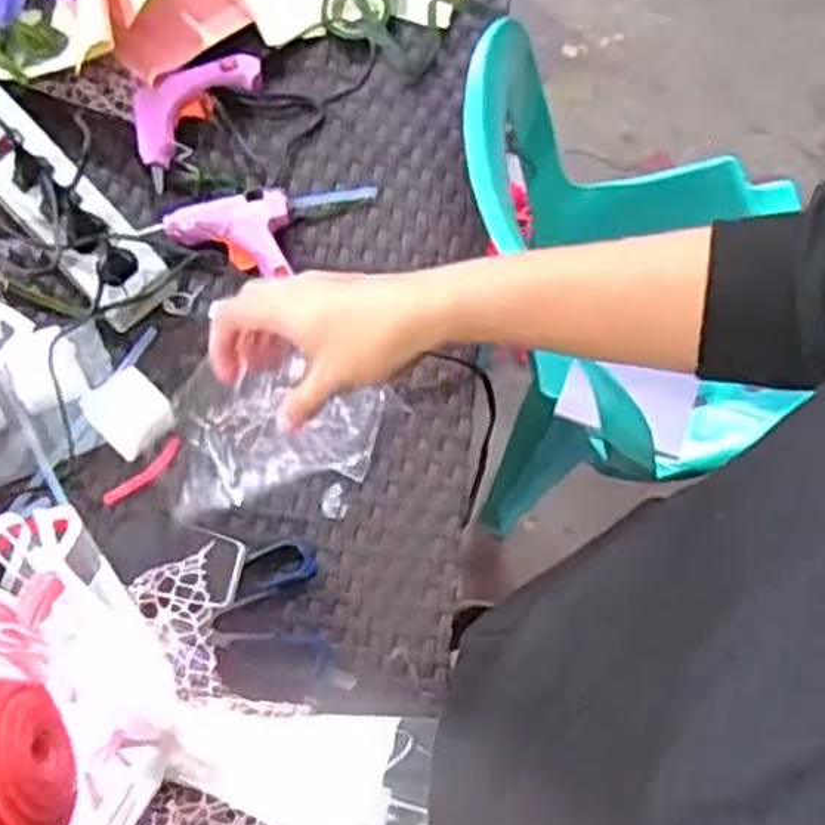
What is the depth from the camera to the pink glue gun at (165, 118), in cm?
80.3
